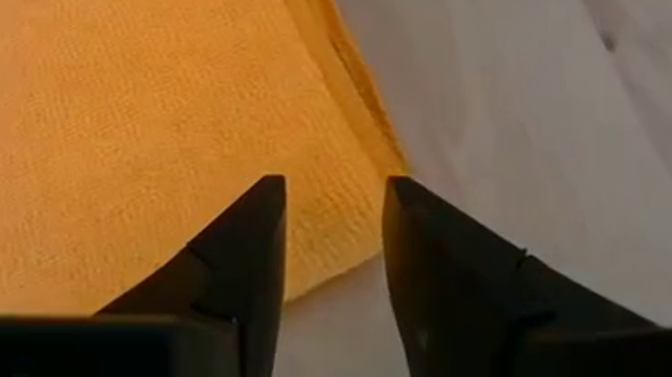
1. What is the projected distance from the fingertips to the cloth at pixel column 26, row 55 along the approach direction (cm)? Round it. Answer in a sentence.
To be level with the cloth at pixel column 26, row 55, the gripper must still advance 7 cm.
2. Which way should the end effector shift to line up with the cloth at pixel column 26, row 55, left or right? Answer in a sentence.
To bring the tool in line with the cloth at pixel column 26, row 55, nudge it left.
